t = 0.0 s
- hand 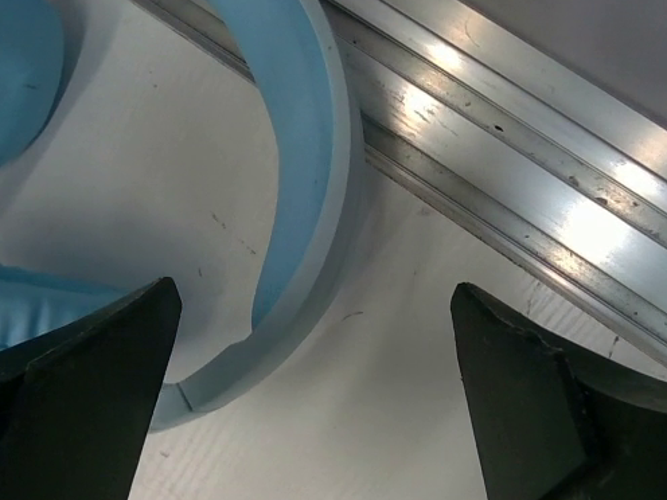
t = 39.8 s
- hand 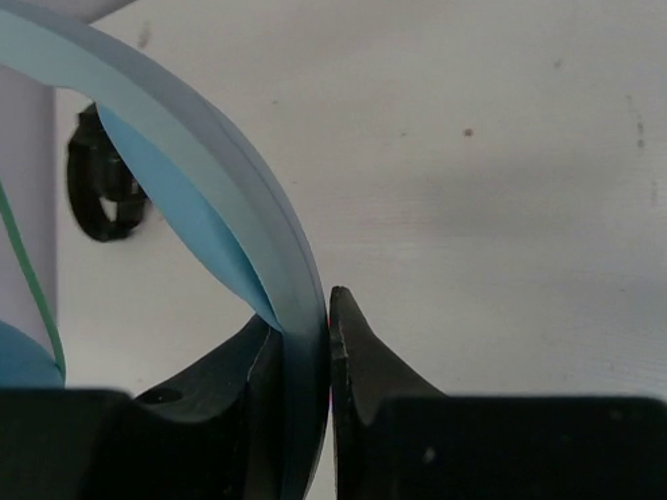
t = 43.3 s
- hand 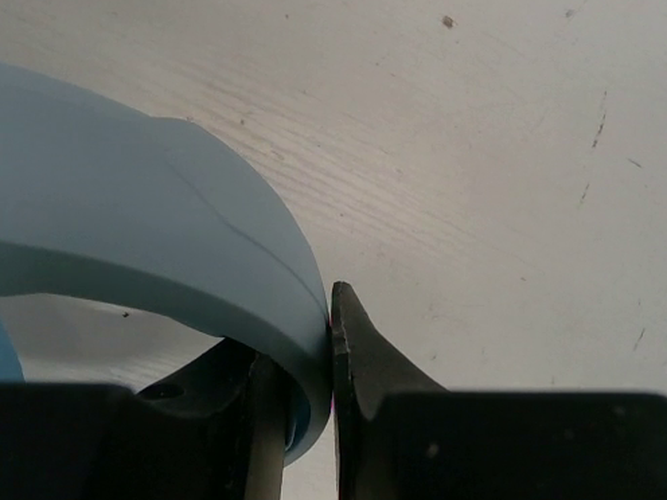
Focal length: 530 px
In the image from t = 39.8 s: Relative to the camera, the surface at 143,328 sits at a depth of 698 millimeters.
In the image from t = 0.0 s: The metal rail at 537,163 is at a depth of 182 millimeters.
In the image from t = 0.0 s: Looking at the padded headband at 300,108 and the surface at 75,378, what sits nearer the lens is the surface at 75,378.
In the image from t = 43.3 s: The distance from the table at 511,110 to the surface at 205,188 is 243 millimeters.
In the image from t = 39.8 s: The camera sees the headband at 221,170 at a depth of 98 millimeters.
